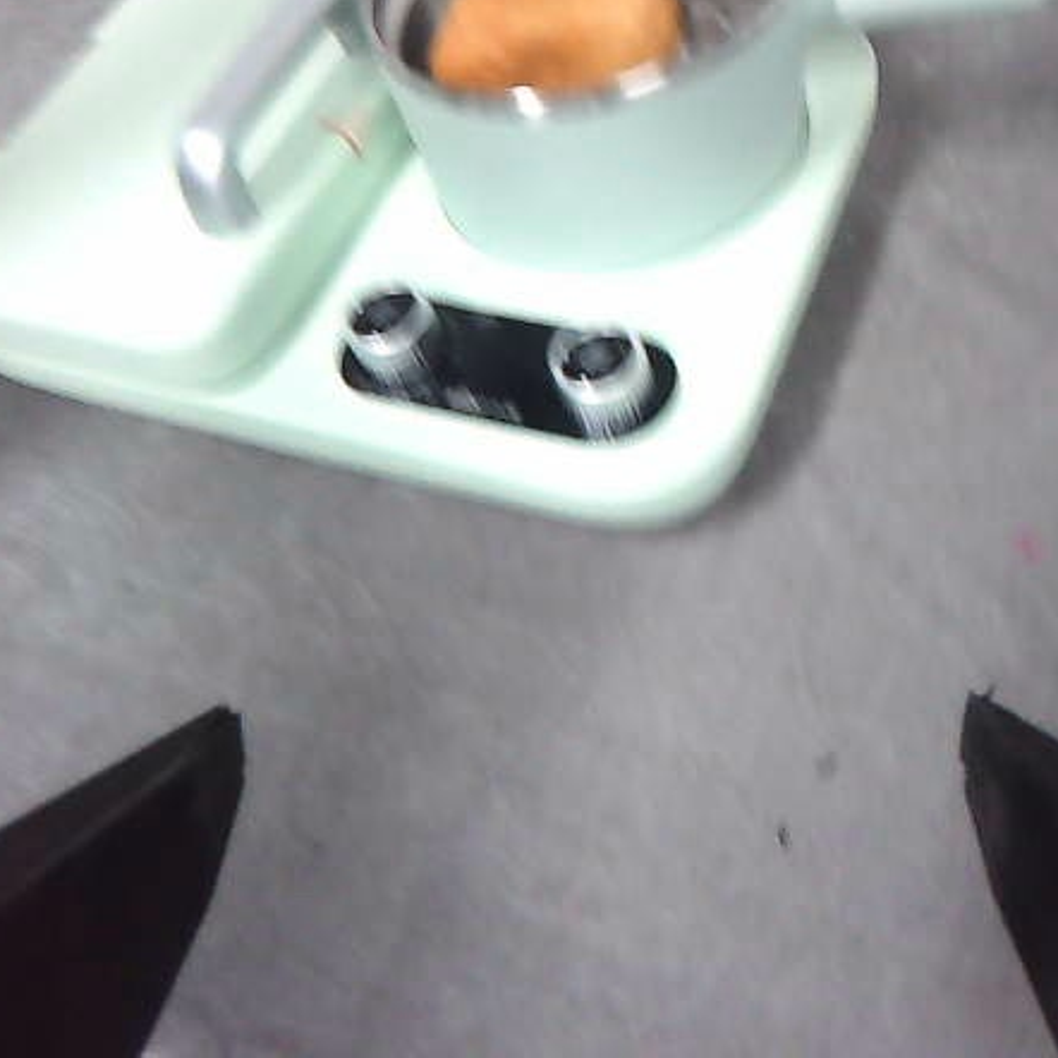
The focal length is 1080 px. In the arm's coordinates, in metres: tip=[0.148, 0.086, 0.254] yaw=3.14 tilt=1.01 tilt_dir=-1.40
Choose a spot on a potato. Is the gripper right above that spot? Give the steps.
Potato: pixel (554, 22)
Going straight down, the gripper lands at: (806, 1049)
Offset right in the picture ≈ -0.040 m
Offset up in the picture ≈ 0.289 m
Picture right, in the arm's axes = (cos(yaw), sin(yaw)) = (cos(3.14), sin(3.14)) = (-1.000, 0.002)
Picture up, in the arm's axes = (-sin(yaw), cos(yaw)) = (-0.002, -1.000)
Move = offset right × picture right + offset up × picture up = -0.040 × (-1.000, 0.002) + 0.289 × (-0.002, -1.000) = (0.039, -0.289) m
New position = tip + move = (0.148, 0.086) + (0.039, -0.289) = (0.187, -0.203) m
Distance to move = √(0.039² + (-0.289)²) = 0.292 m
Lined up (within 0.02 m)? 0.292 ≥ 0.02, so no
